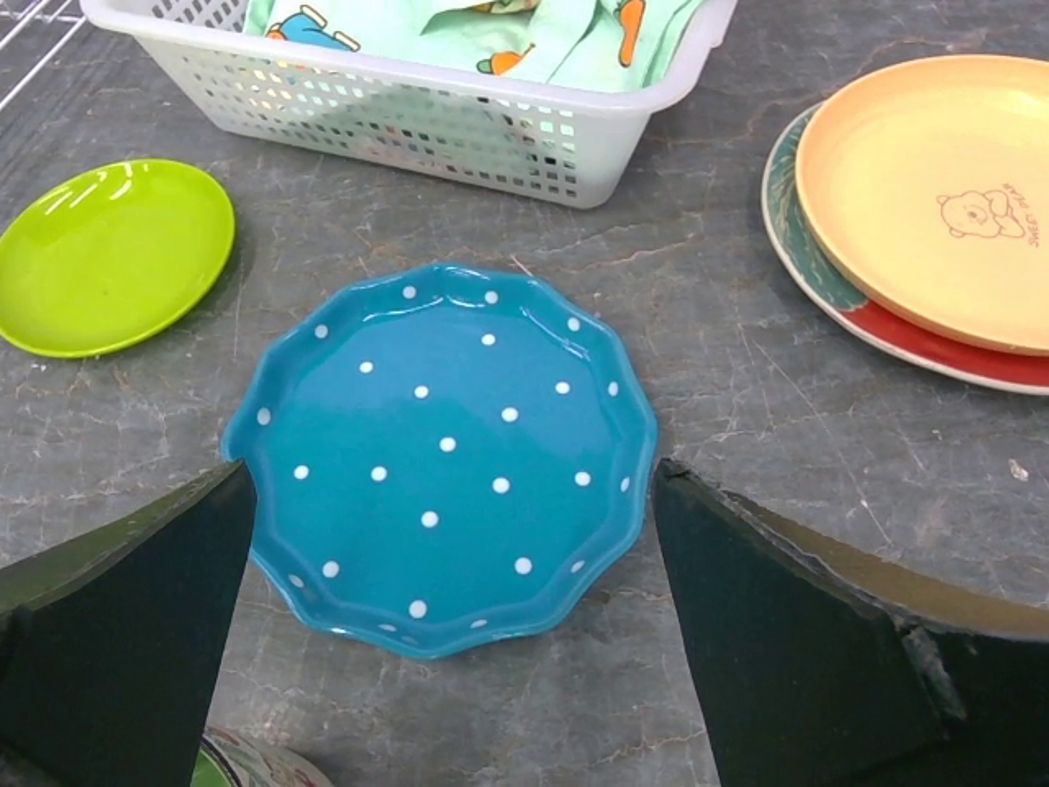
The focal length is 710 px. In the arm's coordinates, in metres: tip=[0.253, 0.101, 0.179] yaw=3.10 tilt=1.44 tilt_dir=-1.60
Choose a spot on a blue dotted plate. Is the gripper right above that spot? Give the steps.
Blue dotted plate: pixel (440, 433)
Where the gripper would land: (492, 638)
Error right in the picture ≈ -0.023 m
Error up in the picture ≈ 0.099 m
Picture right, in the arm's axes = (cos(yaw), sin(yaw)) = (cos(3.10), sin(3.10)) = (-0.999, 0.042)
Picture up, in the arm's axes = (-sin(yaw), cos(yaw)) = (-0.042, -0.999)
Move = error right × picture right + error up × picture up = -0.023 × (-0.999, 0.042) + 0.099 × (-0.042, -0.999) = (0.019, -0.100) m
New position = tip + move = (0.253, 0.101) + (0.019, -0.100) = (0.272, 0.001) m
Distance to move = √(0.019² + (-0.100)²) = 0.102 m
Lined up (within 0.02 m)? 0.102 ≥ 0.02, so no
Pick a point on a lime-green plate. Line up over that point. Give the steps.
Lime-green plate: pixel (107, 261)
Where the gripper would land: (492, 638)
Error right in the picture ≈ -0.227 m
Error up in the picture ≈ 0.229 m
Picture right, in the arm's axes = (cos(yaw), sin(yaw)) = (cos(3.10), sin(3.10)) = (-0.999, 0.042)
Picture up, in the arm's axes = (-sin(yaw), cos(yaw)) = (-0.042, -0.999)
Move = error right × picture right + error up × picture up = -0.227 × (-0.999, 0.042) + 0.229 × (-0.042, -0.999) = (0.217, -0.238) m
New position = tip + move = (0.253, 0.101) + (0.217, -0.238) = (0.470, -0.137) m
Distance to move = √(0.217² + (-0.238)²) = 0.322 m
Lined up before the move (within 0.02 m)? 0.322 ≥ 0.02, so no
